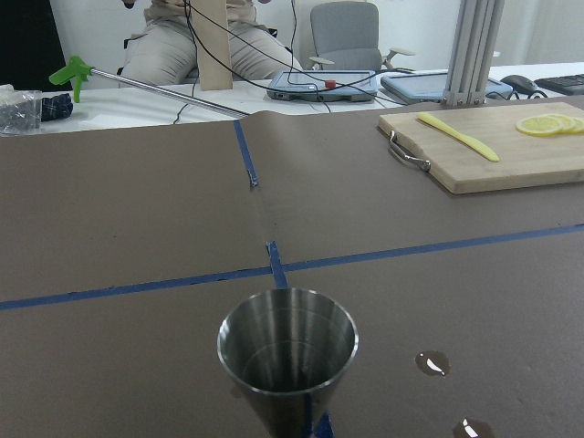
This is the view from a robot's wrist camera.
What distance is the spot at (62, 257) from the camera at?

The depth is 37.9 cm.

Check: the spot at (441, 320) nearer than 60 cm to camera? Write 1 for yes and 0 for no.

1

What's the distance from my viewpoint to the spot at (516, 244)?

Roughly 38.7 cm from the viewpoint.

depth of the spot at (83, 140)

It's 62.0 cm away.

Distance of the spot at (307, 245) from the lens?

39.1 cm or so.

